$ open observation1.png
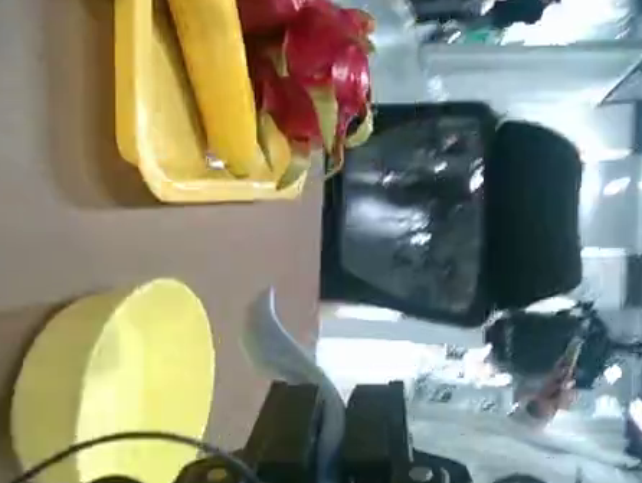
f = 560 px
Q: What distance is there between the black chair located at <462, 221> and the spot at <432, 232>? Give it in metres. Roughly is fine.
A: The direct distance between the black chair located at <462, 221> and the spot at <432, 232> works out to 0.07 meters.
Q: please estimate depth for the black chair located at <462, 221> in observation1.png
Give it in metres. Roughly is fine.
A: The distance from the camera to the black chair located at <462, 221> in observation1.png comes out to 1.22 meters.
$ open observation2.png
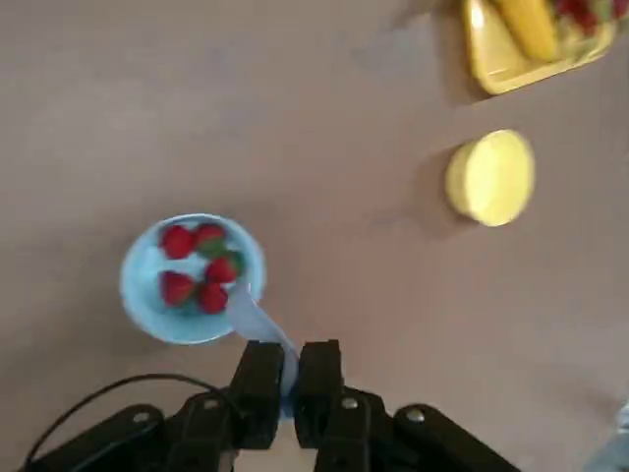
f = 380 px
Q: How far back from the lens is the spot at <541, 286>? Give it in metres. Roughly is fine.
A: From the lens, the spot at <541, 286> is about 0.63 meters away.
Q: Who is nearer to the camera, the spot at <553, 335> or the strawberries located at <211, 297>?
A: In the comparison between the spot at <553, 335> and the strawberries located at <211, 297>, the closer to the camera is the strawberries located at <211, 297>.
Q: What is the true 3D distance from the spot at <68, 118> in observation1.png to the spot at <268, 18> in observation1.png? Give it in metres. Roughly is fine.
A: In the real scene, the spot at <68, 118> in observation1.png and the spot at <268, 18> in observation1.png are separated by 0.16 meters, point to point.
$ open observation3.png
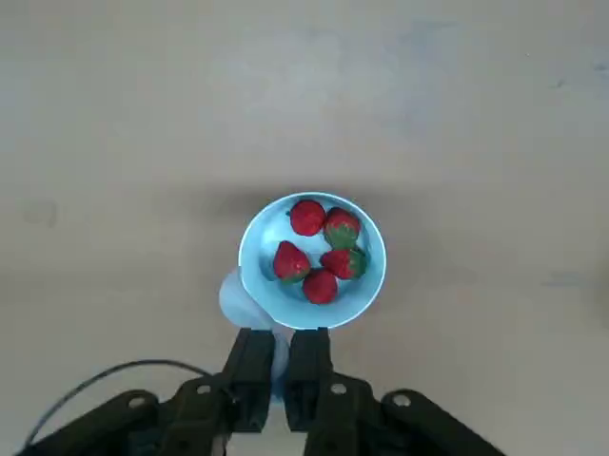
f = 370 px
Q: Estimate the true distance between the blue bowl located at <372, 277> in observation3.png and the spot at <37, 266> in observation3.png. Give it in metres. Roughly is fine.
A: The real-world distance between the blue bowl located at <372, 277> in observation3.png and the spot at <37, 266> in observation3.png is approximately 0.31 meters.
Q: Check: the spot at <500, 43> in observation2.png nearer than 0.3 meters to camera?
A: no
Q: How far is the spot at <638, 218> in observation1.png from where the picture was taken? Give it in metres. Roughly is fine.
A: Judging by eye, the spot at <638, 218> in observation1.png is 6.02 meters from the camera.
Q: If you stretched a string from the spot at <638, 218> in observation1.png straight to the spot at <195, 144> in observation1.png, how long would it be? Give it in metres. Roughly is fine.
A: A straight line from the spot at <638, 218> in observation1.png to the spot at <195, 144> in observation1.png would be 6.74 meters long.
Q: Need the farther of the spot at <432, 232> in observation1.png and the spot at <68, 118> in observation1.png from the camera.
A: Between the spot at <432, 232> in observation1.png and the spot at <68, 118> in observation1.png, the more distant from the lens is the spot at <432, 232> in observation1.png.
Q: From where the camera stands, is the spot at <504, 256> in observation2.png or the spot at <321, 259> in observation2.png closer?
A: Between the spot at <504, 256> in observation2.png and the spot at <321, 259> in observation2.png, the lens is nearest to the spot at <321, 259> in observation2.png.
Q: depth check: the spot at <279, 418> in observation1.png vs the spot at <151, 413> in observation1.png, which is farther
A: Of the spot at <279, 418> in observation1.png and the spot at <151, 413> in observation1.png, the one farther from the camera is the spot at <151, 413> in observation1.png.
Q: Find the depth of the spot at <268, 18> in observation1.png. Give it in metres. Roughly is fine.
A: The spot at <268, 18> in observation1.png is at a depth of 0.38 meters.
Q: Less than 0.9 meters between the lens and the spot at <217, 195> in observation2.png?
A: yes
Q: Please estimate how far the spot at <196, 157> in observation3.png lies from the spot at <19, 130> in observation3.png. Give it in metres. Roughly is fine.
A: The real-world distance between the spot at <196, 157> in observation3.png and the spot at <19, 130> in observation3.png is approximately 0.15 meters.
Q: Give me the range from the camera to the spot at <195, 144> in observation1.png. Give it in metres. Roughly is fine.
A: The spot at <195, 144> in observation1.png appears at a camera distance of 0.40 meters.
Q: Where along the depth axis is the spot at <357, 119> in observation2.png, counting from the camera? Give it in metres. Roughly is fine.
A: The image puts the spot at <357, 119> in observation2.png at a depth of 0.43 meters.
